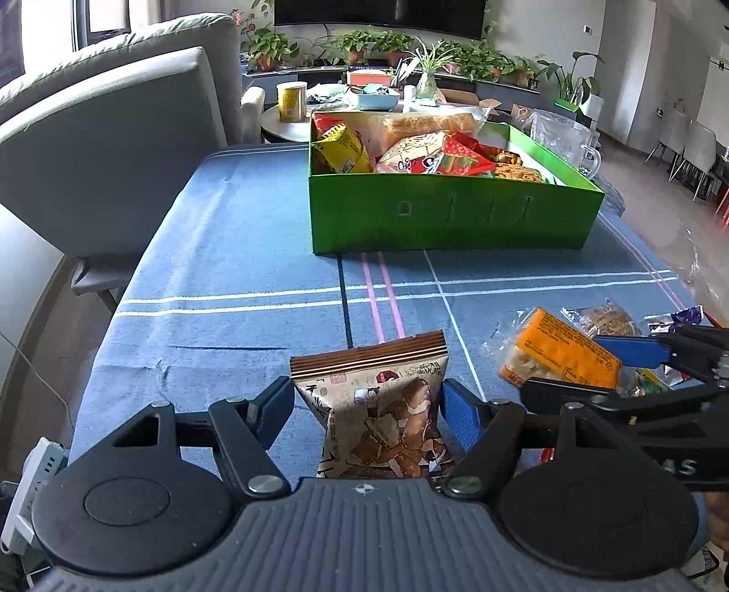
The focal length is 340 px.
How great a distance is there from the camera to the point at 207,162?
41.3 centimetres

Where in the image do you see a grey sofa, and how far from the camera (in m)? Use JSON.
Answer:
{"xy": [100, 150], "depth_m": 0.408}

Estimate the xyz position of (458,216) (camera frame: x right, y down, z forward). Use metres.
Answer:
(0.076, -0.071, 0.261)

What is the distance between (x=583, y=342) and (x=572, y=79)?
3418 mm

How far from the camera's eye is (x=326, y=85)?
3.615 ft

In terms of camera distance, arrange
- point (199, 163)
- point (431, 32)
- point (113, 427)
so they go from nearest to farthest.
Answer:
point (113, 427)
point (199, 163)
point (431, 32)

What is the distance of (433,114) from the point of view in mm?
335

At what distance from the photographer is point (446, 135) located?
0.273 metres

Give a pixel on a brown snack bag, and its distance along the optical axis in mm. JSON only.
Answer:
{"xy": [383, 410], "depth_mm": 130}

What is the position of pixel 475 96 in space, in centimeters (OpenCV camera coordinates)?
(85.3, -159.2, 216.0)

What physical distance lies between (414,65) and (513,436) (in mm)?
1416

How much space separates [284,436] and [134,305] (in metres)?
0.162

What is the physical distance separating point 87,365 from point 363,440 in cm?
103.1

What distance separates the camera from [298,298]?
23.5 cm

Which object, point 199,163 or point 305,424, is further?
point 199,163

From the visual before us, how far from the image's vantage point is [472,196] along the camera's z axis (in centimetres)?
24.9

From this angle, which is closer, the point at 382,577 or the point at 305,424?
the point at 382,577

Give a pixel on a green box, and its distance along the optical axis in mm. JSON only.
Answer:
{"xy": [456, 219], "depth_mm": 263}

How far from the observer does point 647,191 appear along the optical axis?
2.080 meters

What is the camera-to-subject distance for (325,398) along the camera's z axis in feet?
0.424
